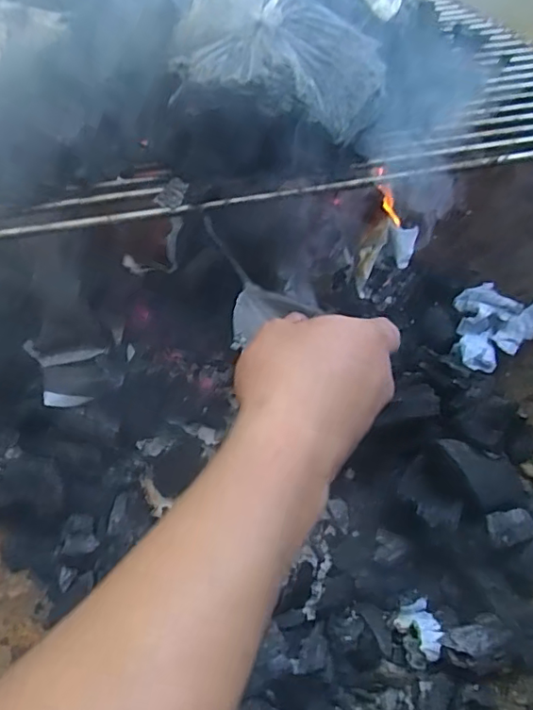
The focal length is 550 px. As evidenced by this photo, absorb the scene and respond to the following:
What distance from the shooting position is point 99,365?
0.417 meters

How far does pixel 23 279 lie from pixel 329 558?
12.50 inches

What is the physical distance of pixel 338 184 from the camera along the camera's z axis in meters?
0.363

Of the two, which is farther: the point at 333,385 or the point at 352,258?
the point at 352,258

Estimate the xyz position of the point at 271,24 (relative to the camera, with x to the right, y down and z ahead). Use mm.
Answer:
(3, -200, 341)

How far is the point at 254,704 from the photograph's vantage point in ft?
1.103

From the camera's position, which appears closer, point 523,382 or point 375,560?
point 375,560

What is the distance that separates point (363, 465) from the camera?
438 mm

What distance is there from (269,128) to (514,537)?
0.989 ft

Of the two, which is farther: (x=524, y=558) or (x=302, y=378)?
(x=524, y=558)

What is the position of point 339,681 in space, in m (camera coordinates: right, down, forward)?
(0.051, 0.227, 0.375)

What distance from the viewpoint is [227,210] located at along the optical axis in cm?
45.5

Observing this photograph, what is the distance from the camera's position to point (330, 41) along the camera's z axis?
35.1 cm

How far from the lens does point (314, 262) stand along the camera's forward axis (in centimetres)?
46.9

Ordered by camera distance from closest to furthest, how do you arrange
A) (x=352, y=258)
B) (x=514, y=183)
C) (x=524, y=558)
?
(x=524, y=558) → (x=352, y=258) → (x=514, y=183)

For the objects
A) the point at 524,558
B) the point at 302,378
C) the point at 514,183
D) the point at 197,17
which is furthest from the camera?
the point at 514,183

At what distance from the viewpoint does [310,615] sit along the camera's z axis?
38.5 cm

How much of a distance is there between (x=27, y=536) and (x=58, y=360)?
126mm

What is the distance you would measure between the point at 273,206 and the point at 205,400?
17.0 centimetres

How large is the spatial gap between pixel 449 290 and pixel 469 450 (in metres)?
0.213

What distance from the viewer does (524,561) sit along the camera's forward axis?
0.371 metres

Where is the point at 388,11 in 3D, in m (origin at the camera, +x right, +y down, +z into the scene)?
(0.085, -0.239, 0.393)

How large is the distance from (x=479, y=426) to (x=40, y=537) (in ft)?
1.036
